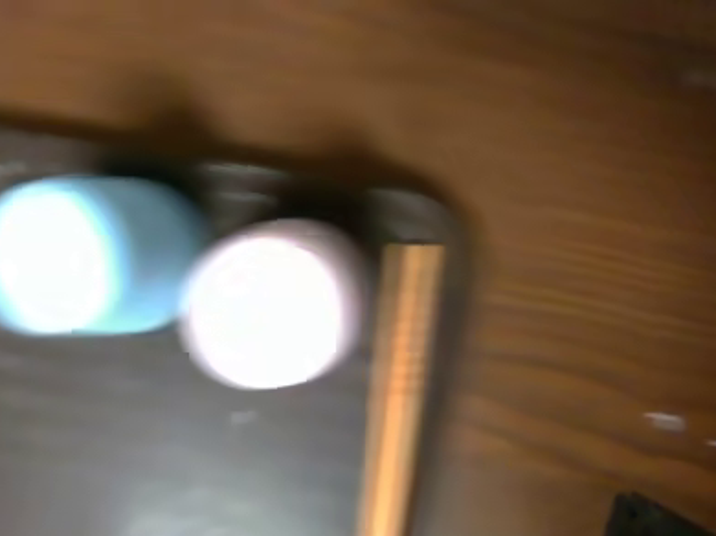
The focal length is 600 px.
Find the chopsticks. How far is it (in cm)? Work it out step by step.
Pixel: (390, 441)
Endpoints: (366, 448), (417, 454)
Size in pixels = √((417 − 366)² + (454 − 448)²) = 51 px
Actual size ≈ 2.6 cm
Distance = focal length × actual size / size in pixels = 600 × 2.6 / 51 = 30.6 cm
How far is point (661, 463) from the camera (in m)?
0.29
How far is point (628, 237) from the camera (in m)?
0.28
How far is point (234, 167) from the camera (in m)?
0.29
